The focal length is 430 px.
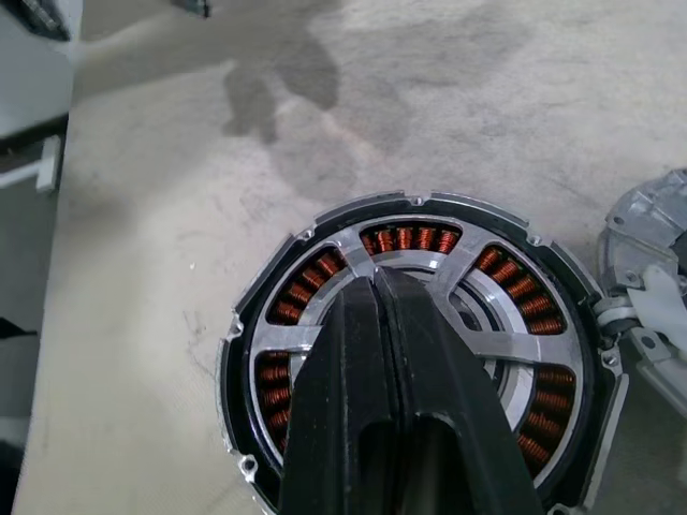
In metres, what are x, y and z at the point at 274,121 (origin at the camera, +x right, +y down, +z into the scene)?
(-0.030, -0.065, 0.203)

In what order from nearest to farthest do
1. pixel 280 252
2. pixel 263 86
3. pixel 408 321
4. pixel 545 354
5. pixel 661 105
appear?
1. pixel 408 321
2. pixel 545 354
3. pixel 280 252
4. pixel 661 105
5. pixel 263 86

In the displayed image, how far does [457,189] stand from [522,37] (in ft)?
0.307

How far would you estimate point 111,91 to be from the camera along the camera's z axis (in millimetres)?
257

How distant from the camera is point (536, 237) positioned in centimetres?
11.3

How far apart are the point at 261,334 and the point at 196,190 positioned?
105 mm

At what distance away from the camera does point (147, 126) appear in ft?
0.747

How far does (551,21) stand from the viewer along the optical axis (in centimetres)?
19.2

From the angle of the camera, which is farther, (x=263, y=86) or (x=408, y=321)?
(x=263, y=86)

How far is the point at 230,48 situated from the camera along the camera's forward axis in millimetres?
244

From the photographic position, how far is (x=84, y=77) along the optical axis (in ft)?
0.907

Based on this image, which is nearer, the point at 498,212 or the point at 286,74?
the point at 498,212

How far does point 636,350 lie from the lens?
10.7cm

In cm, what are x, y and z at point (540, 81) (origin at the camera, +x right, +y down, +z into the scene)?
(8.5, -7.4, 17.5)

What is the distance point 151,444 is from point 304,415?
0.094 m

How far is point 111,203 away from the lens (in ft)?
0.666

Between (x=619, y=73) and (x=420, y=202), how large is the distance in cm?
11.4

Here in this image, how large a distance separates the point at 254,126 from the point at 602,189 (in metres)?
0.149

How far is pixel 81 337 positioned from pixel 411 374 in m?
0.151

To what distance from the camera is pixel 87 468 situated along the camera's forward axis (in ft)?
0.439

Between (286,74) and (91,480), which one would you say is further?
(286,74)

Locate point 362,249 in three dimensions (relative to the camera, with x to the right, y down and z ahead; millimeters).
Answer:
(7, -2, 118)

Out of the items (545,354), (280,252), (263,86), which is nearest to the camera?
(545,354)
